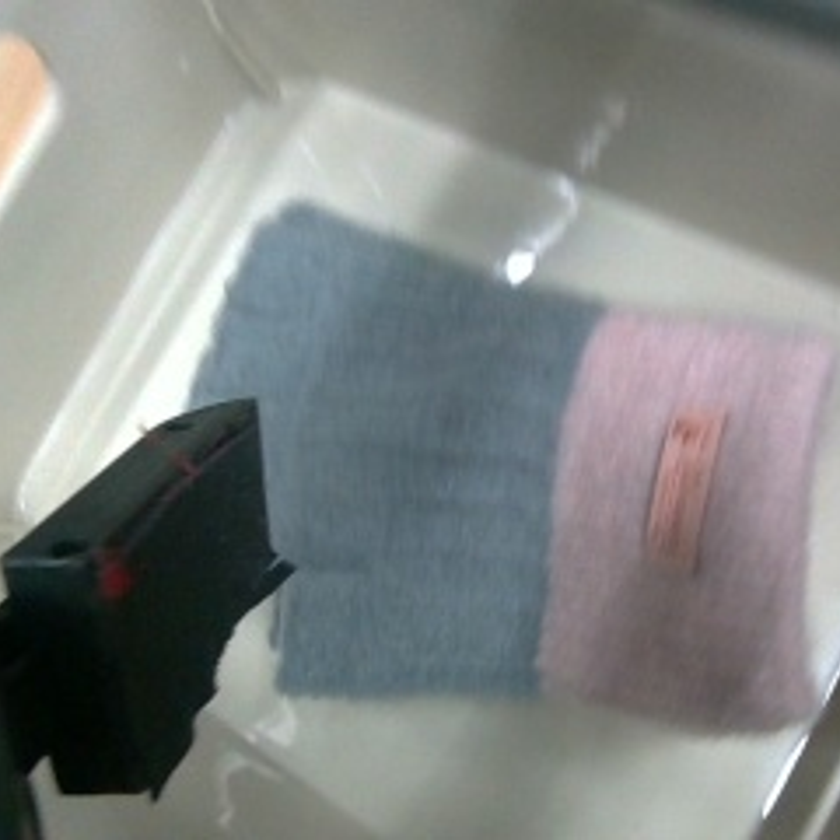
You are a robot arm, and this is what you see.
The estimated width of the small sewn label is one centimetre.
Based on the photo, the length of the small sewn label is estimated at three centimetres.
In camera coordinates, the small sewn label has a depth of fifteen centimetres.
